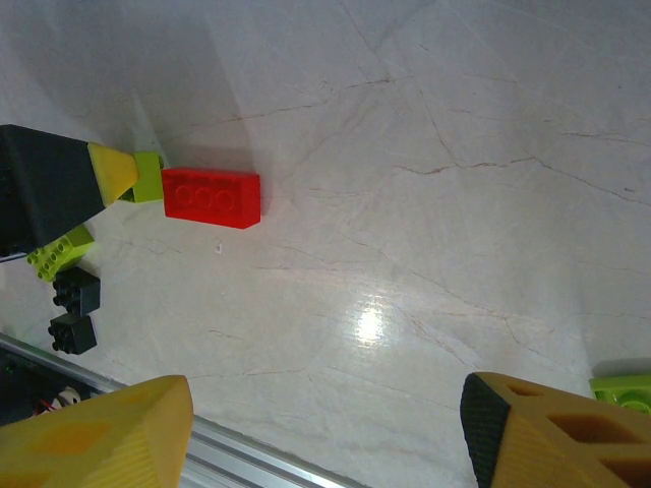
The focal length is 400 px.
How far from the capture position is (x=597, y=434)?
2.75 inches

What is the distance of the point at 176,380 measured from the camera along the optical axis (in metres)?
0.086

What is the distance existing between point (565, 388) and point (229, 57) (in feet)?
0.889

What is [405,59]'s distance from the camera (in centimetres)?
20.2

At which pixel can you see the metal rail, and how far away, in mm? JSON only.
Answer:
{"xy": [265, 463], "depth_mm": 333}

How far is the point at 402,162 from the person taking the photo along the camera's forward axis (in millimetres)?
217

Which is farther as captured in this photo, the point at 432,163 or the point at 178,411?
the point at 432,163

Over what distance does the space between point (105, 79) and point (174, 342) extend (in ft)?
0.688

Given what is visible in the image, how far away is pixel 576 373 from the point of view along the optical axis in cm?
21.1

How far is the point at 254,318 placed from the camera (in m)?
0.292

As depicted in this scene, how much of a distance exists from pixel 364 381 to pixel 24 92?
353mm

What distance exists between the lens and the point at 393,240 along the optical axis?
23.2 centimetres

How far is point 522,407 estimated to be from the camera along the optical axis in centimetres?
7.1

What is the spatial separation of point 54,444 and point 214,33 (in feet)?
0.784

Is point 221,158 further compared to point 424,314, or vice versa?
point 221,158

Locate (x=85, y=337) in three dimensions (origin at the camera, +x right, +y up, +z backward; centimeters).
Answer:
(-22.0, -8.6, -37.2)

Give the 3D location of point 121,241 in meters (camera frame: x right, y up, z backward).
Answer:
(-0.164, 0.003, -0.327)

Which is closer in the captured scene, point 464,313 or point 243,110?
point 464,313
